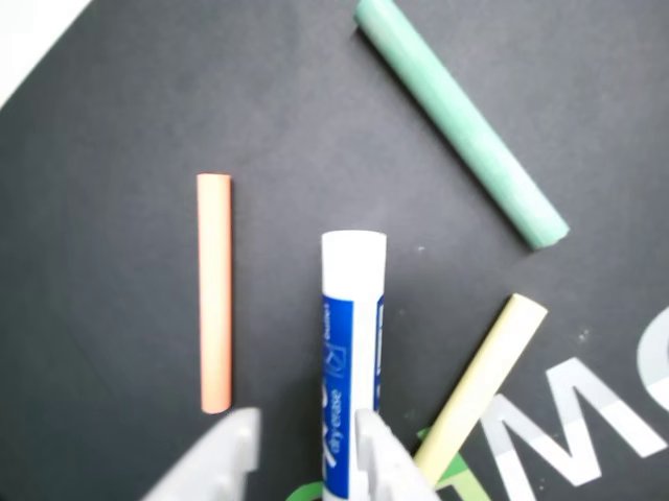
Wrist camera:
<question>Can you tell how far the blue marker located at (352,334) is from the camera? Tell me briefly.</question>
<answer>The blue marker located at (352,334) sits about 3.9 inches away.</answer>
<question>what's the gap in depth from the spot at pixel (332,252) to the spot at pixel (101,244)
Tell me briefly.</question>
<answer>Around 1.2 inches, I think.</answer>
<question>depth from camera for the spot at pixel (521,426)
Tell me briefly.</question>
<answer>Estimated at 4.5 inches.</answer>
<question>Camera distance of the spot at pixel (199,17)? Tell me briefly.</question>
<answer>The depth is 4.2 inches.</answer>
<question>If I drew a straight line from the blue marker located at (352,334) to the spot at pixel (441,365), how long would it be? Tell me briefly.</question>
<answer>About 1.4 inches, straight-line.</answer>
